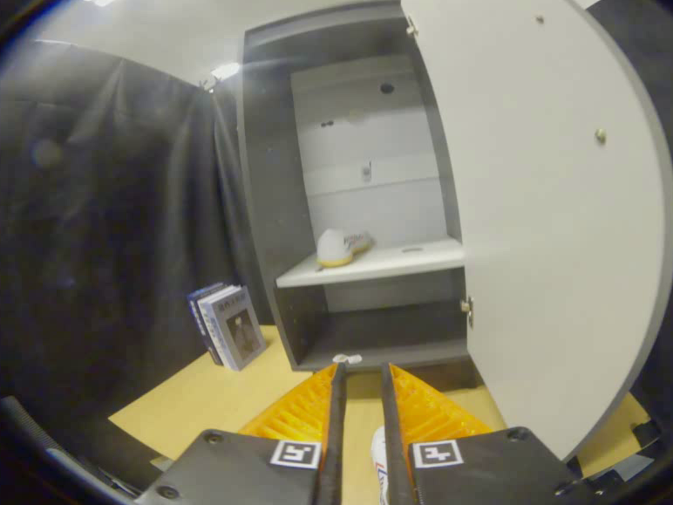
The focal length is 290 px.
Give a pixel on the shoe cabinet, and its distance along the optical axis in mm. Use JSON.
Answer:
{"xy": [268, 188], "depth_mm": 525}

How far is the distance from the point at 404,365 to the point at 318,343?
0.674 feet

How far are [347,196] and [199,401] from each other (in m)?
0.729

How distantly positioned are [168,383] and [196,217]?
2.239 ft

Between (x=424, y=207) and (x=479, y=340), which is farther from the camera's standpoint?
(x=424, y=207)

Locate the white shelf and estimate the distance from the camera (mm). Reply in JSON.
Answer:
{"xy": [407, 263], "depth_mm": 468}

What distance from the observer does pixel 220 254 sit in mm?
1099

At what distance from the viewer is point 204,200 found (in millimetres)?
1039

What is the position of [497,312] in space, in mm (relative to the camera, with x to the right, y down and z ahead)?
(198, 87, 309)

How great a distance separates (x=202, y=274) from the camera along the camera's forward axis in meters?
1.005

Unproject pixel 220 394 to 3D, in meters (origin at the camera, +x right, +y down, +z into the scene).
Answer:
(-0.316, 0.419, 0.615)

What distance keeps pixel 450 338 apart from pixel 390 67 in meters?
0.807

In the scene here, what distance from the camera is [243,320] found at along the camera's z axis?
2.636 ft

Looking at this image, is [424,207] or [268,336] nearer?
[424,207]

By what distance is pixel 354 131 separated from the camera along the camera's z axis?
68.1cm

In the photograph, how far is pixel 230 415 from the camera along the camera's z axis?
0.527 metres

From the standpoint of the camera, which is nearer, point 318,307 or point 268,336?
point 318,307

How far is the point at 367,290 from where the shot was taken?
76.9 cm

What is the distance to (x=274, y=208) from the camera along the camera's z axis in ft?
1.773
